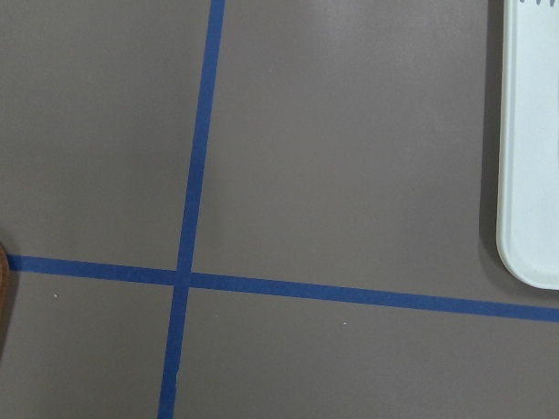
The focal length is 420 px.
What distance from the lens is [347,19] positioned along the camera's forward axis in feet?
1.039

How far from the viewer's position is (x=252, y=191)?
293mm

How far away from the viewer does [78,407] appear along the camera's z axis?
26.4 cm

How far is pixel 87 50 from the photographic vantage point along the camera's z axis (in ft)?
0.956

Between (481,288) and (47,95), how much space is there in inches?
13.00

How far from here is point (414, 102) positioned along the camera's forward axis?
31.4 centimetres

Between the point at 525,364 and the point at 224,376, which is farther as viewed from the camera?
the point at 525,364

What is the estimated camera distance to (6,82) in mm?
282

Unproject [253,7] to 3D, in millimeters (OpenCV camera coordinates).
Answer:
(-19, -148, 309)

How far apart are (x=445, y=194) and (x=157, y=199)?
204 millimetres

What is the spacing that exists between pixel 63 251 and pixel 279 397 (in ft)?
0.561

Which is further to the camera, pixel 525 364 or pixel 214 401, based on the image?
pixel 525 364

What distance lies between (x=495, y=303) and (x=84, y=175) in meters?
0.300

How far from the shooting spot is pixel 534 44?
0.332m

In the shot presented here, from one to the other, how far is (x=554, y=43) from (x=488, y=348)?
243mm

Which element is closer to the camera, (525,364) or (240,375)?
(240,375)

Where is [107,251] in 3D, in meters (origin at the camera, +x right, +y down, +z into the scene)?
(-0.113, 0.027, 0.277)

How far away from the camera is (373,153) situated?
1.004 feet

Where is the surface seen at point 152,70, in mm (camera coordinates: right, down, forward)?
(-89, -97, 295)

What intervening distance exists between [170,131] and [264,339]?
0.155m

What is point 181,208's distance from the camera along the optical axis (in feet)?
0.938
